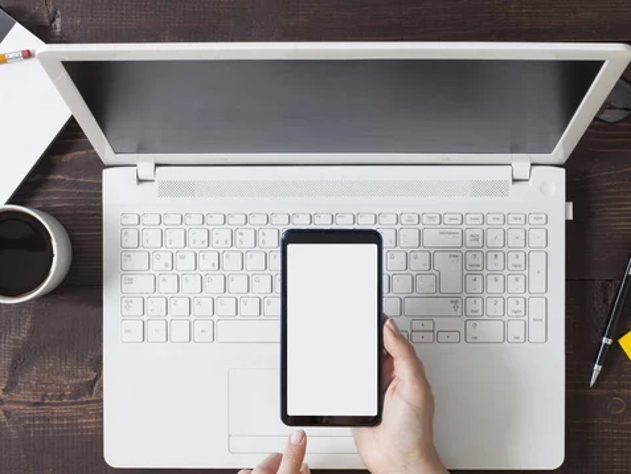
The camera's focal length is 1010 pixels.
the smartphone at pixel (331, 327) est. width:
7.6 cm
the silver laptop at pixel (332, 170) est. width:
37.3 cm
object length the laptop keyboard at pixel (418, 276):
34.4 cm
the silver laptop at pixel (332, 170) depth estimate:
82.2 cm
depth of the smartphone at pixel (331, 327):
77.9 cm
